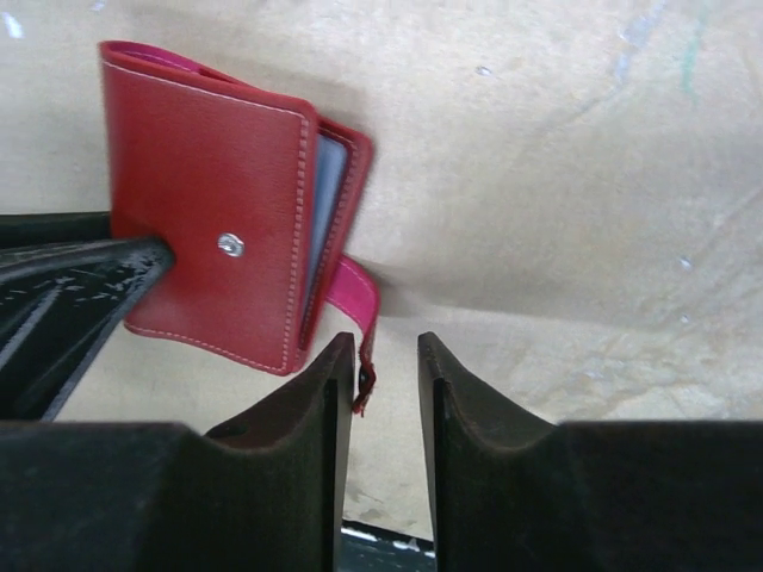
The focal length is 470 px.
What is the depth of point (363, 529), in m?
0.253
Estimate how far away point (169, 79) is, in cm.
12.3
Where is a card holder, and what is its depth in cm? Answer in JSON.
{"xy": [212, 154], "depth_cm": 13.2}
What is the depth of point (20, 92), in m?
0.164
